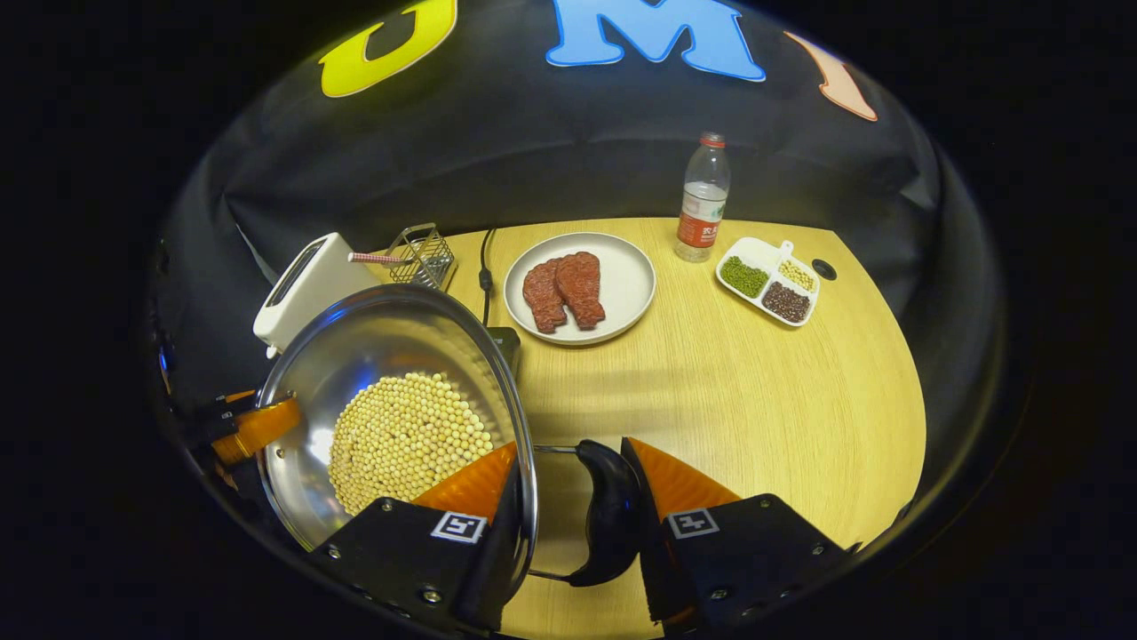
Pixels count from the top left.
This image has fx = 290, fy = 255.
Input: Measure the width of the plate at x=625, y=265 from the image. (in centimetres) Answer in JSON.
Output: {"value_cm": 20.8}
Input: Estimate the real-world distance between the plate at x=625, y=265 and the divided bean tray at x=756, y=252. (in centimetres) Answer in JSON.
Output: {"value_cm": 22.4}
